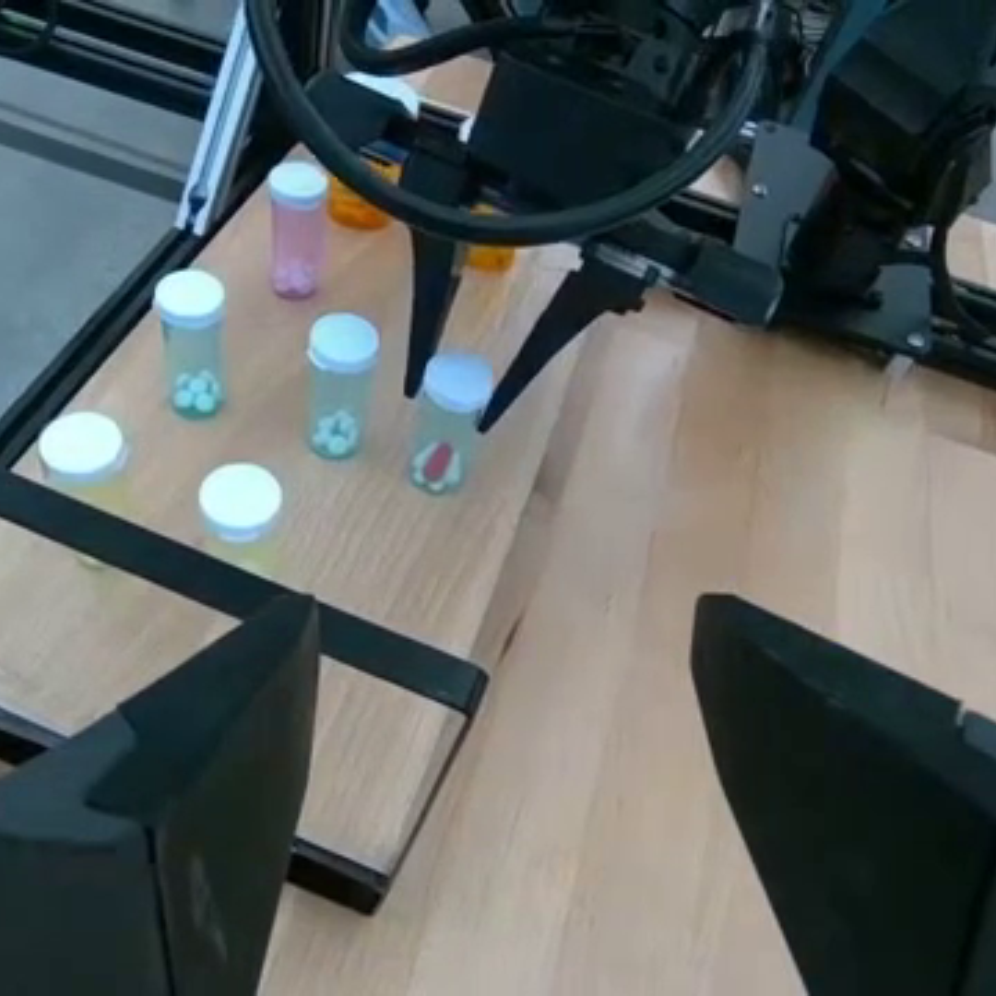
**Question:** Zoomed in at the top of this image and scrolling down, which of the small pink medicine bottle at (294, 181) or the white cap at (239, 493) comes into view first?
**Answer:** the small pink medicine bottle

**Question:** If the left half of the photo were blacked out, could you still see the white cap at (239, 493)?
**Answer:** no

